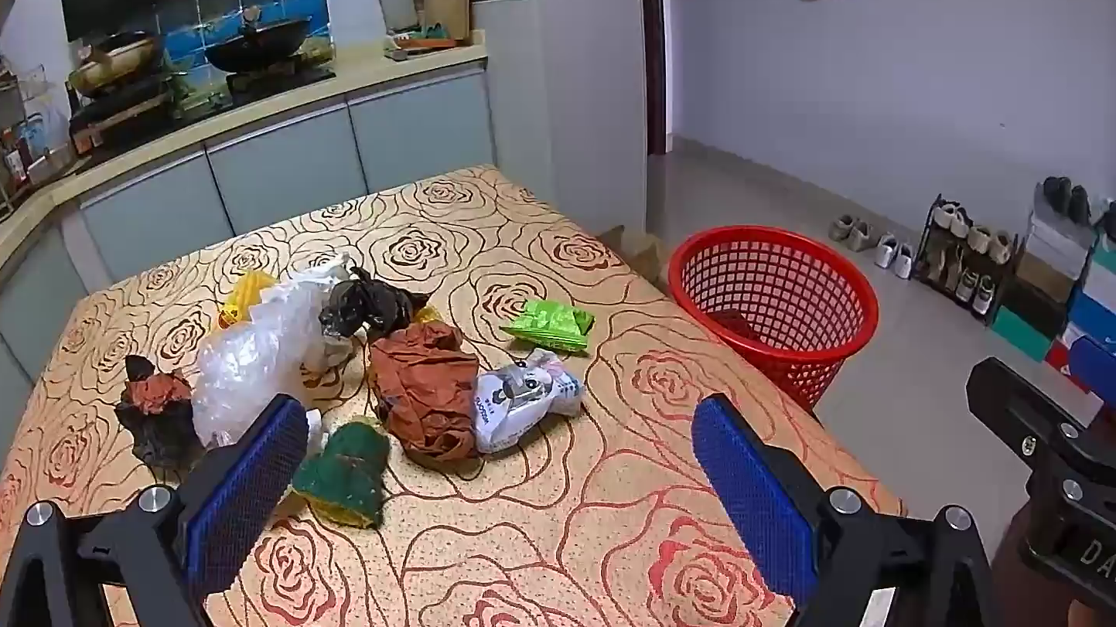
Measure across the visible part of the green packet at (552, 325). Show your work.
Actual size: about 5.4 cm
Opposite edges: (515, 315), (587, 335)
Apparent size = sqrt((587 - 515)^2 + (335 - 315)^2) = 75 px
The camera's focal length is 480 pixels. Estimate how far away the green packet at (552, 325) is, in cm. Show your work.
Depth = focal length * actual size / apparent size = 480 * 5.4 / 75 = 34.6 cm
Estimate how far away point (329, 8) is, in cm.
138.7
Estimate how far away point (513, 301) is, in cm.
39.3
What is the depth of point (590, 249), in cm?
44.6
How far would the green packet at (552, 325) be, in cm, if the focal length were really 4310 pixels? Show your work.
Depth = focal length * actual size / apparent size = 4310 * 5.4 / 75 = 310.3 cm
